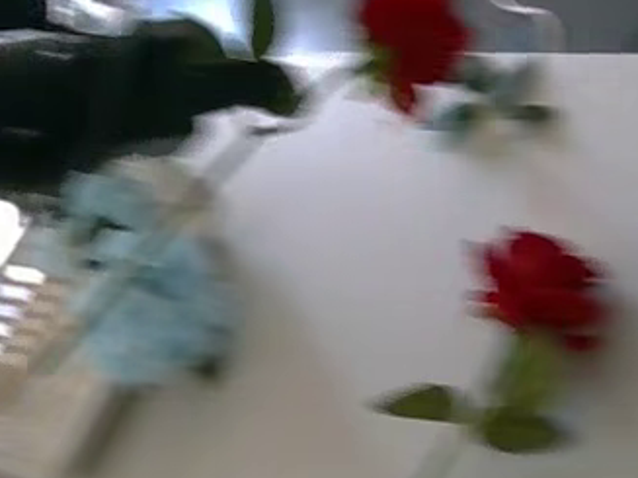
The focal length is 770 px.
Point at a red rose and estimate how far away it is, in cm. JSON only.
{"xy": [420, 28], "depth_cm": 44.3}
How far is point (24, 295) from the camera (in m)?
0.959
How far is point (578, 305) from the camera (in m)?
0.443
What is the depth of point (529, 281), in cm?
44.8
